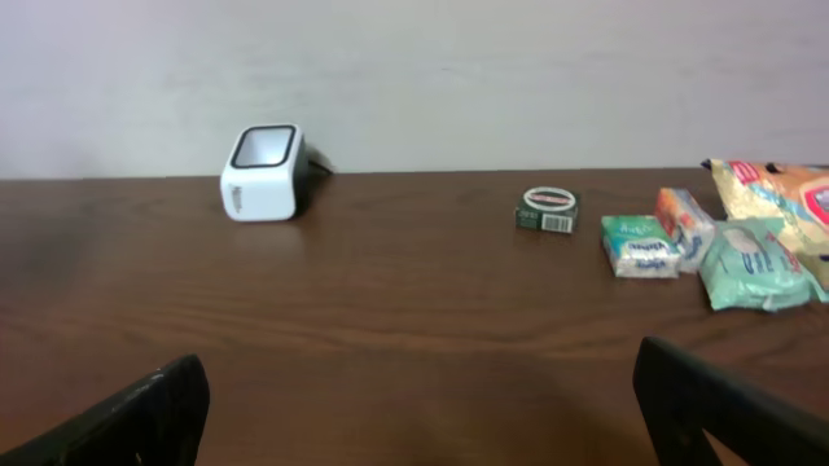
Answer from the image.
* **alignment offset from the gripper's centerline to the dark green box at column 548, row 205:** 14.7 cm right; 9.3 cm down
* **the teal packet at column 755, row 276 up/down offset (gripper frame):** 9.9 cm down
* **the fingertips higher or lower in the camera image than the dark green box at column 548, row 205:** lower
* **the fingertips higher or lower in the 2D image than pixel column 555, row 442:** higher
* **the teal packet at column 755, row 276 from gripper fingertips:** 36.4 cm
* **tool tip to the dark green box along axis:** 35.7 cm
